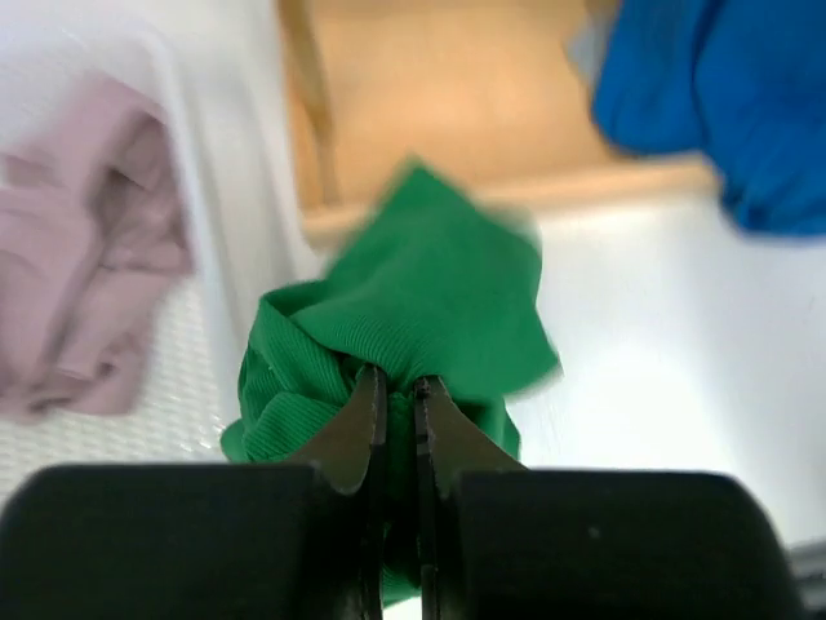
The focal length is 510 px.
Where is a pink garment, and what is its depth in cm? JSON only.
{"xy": [93, 244], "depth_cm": 34.9}
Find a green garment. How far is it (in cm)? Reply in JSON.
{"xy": [431, 291], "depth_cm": 16.1}
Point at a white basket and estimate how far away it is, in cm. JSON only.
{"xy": [182, 413], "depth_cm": 38.6}
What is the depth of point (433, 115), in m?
0.436
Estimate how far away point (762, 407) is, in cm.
41.1
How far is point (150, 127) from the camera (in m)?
0.337
